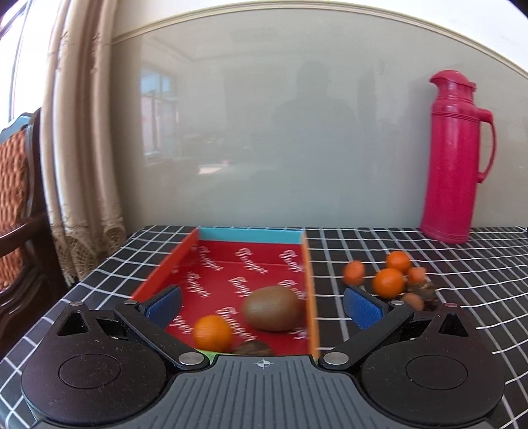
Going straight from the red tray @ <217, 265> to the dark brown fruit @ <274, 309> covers 17.3cm.
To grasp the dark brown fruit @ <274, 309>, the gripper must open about 6.2cm.
